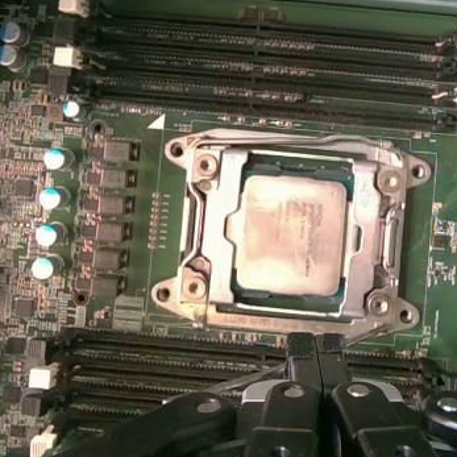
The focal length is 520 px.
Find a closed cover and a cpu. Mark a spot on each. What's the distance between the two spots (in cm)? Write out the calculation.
Closed cover: at (381, 246), depth ≈ 19.6 cm
Cpu: at (287, 232), depth ≈ 19.4 cm
Difference across the image ≈ 3.6 cm
Depth difference = 19.6 − 19.4 = 0.2 cm
Distance = √(difference across the image² + depth difference²) = √(3.6² + 0.2²) = 3.6 cm
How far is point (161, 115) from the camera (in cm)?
20.4
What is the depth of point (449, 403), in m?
0.11
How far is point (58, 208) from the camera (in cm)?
20.0
